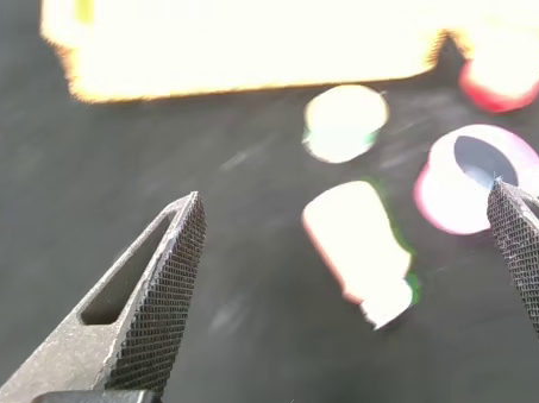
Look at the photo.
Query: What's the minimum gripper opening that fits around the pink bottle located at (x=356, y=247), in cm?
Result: 6.0 centimeters.
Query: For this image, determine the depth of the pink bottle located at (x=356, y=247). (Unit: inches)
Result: 12.0 inches.
